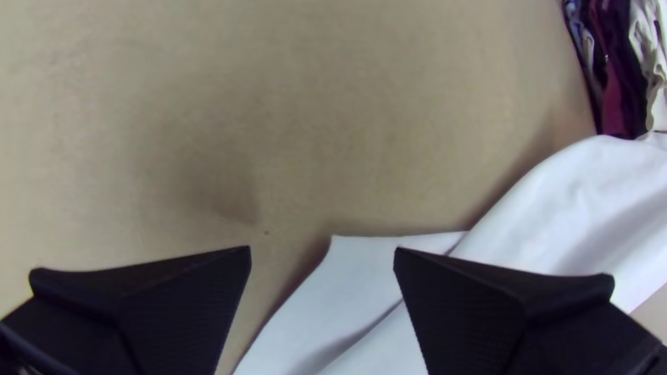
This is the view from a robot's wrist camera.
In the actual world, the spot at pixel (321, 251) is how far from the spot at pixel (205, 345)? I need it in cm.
8.5 centimeters
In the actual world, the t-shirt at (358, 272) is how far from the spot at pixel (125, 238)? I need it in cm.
12.4 centimeters
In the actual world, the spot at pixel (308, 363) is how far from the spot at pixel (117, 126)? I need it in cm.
16.4 centimeters
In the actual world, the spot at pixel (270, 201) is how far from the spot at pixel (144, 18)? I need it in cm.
11.4 centimeters
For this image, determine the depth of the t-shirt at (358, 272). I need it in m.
0.159 meters
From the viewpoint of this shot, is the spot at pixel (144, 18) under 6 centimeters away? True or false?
false
